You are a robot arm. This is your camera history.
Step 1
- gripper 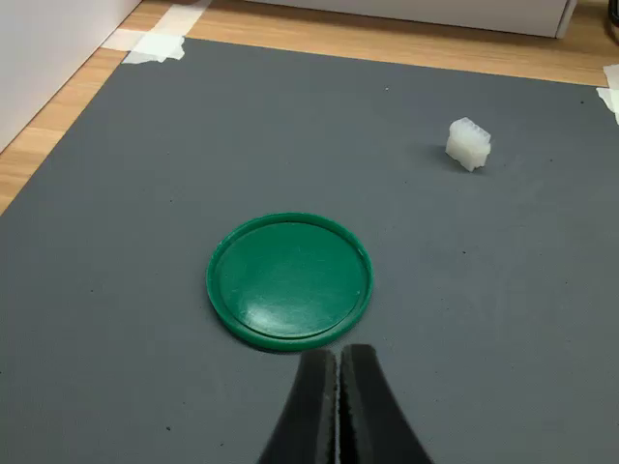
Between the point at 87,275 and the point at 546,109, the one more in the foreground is the point at 87,275.
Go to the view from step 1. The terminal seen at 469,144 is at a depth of 0.37 metres.
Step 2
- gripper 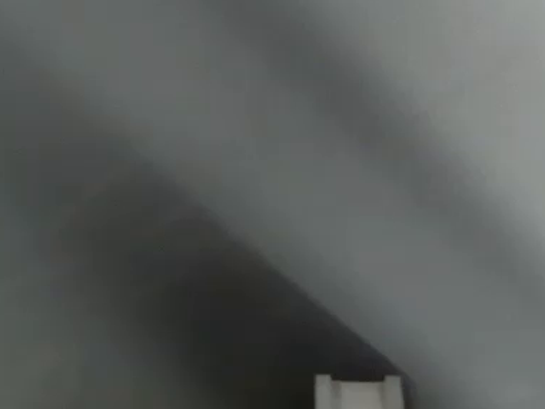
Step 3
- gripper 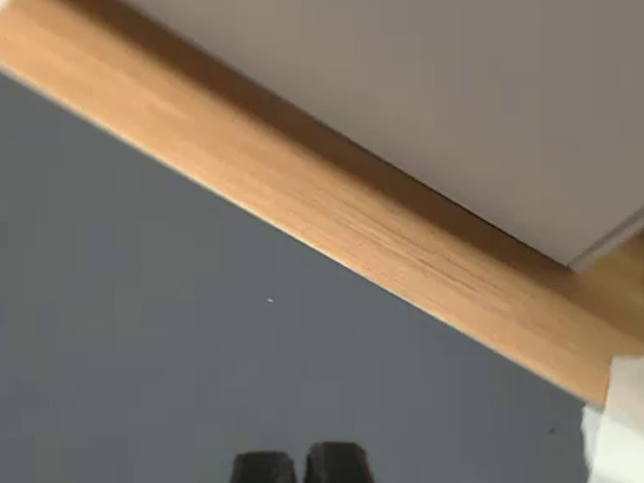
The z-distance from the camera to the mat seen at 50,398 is 0.39 metres.
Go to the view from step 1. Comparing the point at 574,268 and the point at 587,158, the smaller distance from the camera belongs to the point at 574,268.
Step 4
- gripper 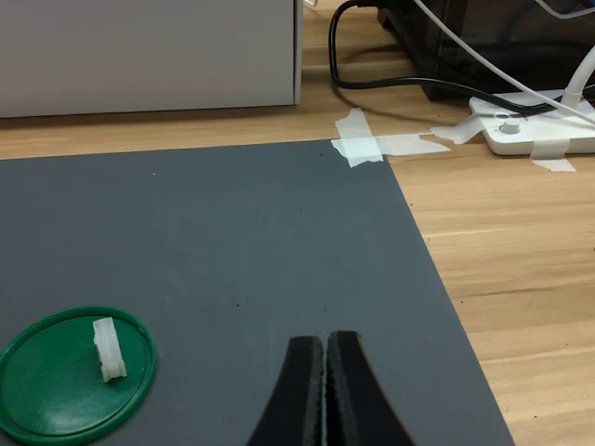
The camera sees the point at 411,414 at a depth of 0.29 metres.
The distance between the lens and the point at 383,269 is 0.37 metres.
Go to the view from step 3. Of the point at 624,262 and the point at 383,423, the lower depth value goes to the point at 383,423.
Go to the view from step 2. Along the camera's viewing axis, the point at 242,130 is 0.12 metres out.
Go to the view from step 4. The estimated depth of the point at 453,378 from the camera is 0.31 metres.
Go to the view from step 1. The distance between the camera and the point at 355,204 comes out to 0.35 metres.
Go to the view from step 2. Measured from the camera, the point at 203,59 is 0.11 metres away.
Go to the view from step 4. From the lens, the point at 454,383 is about 0.30 metres away.
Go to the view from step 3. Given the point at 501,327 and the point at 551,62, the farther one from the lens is the point at 501,327.
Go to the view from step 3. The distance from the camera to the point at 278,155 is 0.47 metres.
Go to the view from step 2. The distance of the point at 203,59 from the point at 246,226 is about 0.02 metres.
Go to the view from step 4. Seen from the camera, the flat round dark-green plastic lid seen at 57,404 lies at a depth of 0.30 metres.
